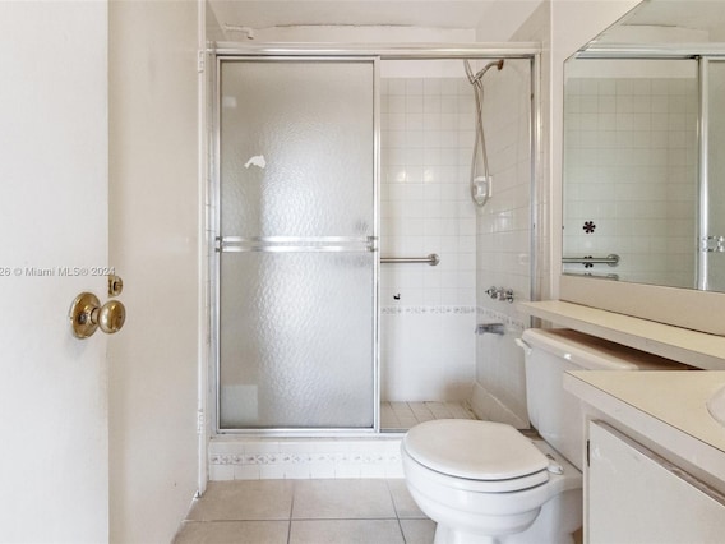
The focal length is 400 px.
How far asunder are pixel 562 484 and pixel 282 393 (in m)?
1.25

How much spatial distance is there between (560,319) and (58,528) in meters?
1.30

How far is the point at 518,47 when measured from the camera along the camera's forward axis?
1899mm

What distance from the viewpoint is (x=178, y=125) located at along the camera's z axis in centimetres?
147

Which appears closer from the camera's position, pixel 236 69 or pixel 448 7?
pixel 236 69

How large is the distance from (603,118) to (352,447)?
1.72m

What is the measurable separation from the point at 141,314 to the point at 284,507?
3.36 ft

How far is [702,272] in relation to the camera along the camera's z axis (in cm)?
109

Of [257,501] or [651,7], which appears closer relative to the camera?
[651,7]

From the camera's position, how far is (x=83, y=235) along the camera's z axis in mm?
651

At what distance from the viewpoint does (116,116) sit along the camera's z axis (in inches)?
41.0

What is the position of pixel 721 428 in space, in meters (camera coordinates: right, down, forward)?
(0.45, 0.20, 0.51)

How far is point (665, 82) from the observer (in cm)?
126

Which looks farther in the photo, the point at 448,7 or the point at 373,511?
the point at 448,7

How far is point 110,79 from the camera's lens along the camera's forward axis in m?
1.00

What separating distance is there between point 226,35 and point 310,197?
1.15 m

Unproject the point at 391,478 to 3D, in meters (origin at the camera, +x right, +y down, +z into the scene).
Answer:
(0.13, 0.95, 1.86)

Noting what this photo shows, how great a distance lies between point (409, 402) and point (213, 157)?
188 cm

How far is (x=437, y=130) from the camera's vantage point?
262 centimetres

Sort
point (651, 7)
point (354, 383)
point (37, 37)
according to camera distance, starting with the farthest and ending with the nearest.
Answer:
point (354, 383)
point (651, 7)
point (37, 37)

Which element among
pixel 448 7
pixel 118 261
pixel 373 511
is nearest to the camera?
pixel 118 261

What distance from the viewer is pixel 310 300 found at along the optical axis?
1927mm

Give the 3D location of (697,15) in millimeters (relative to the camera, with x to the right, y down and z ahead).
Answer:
(943, -720, 1137)
